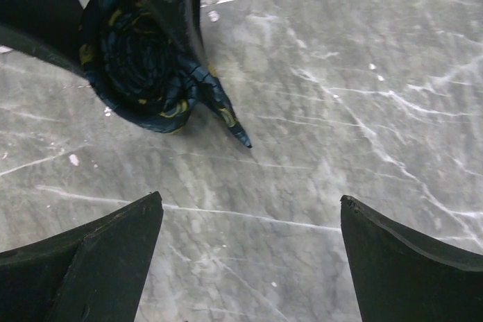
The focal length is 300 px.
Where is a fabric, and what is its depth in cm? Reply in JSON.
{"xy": [150, 81], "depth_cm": 16.0}
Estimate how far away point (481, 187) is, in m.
0.236
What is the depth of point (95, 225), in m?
0.103
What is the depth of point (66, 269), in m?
0.077
